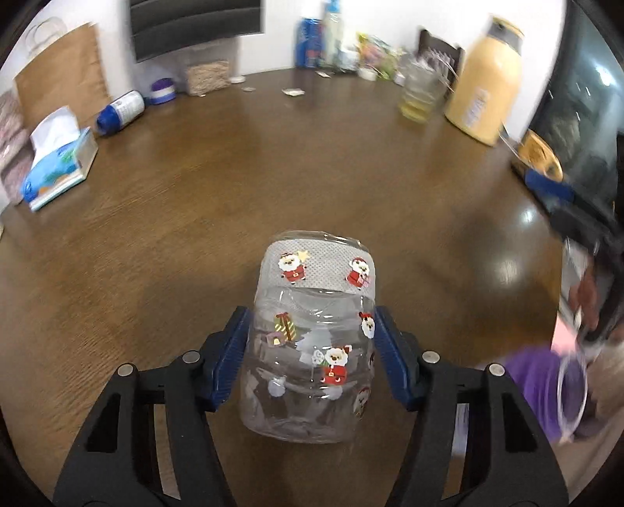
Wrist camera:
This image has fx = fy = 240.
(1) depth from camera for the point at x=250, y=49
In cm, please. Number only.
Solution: 45.2
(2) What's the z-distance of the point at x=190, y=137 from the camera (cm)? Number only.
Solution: 28.7
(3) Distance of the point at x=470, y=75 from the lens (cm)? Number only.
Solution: 31.8
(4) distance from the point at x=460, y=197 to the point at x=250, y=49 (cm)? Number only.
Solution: 60.6
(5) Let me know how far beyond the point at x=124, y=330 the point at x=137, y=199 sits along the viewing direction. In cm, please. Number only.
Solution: 7.7
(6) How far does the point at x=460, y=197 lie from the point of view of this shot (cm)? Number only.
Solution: 26.2
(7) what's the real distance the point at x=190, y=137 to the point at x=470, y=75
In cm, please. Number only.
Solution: 55.3
